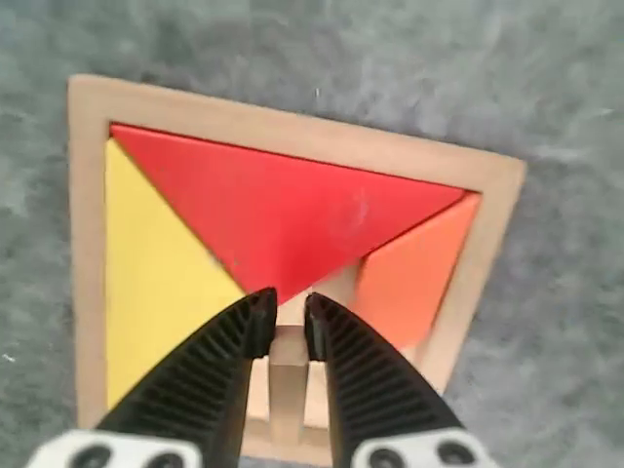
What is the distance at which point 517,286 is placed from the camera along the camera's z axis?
0.468 ft

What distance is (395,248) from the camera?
12.8 centimetres

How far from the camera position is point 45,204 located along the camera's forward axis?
0.432 ft

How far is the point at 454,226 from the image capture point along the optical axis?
126mm

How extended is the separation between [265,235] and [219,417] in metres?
0.055

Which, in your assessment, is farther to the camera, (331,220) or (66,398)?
(66,398)

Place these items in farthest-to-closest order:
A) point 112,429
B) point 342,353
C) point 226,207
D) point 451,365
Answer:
1. point 451,365
2. point 226,207
3. point 342,353
4. point 112,429

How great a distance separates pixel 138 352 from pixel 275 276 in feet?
0.171

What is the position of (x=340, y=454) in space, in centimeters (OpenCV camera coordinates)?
(0.3, 3.9, 7.9)

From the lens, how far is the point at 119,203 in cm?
12.3

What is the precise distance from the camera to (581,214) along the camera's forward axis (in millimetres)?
133

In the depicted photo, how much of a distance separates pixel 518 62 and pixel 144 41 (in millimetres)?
99

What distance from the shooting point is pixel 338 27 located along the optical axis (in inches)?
4.52

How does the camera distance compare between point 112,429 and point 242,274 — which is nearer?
point 112,429

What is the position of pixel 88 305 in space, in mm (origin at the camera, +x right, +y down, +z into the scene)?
(-71, 22, 135)

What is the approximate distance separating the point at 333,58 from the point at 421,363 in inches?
3.82

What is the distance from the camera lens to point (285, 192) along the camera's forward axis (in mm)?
122

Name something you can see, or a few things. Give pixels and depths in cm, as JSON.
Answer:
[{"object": "red triangle", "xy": [282, 225], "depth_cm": 12.5}]
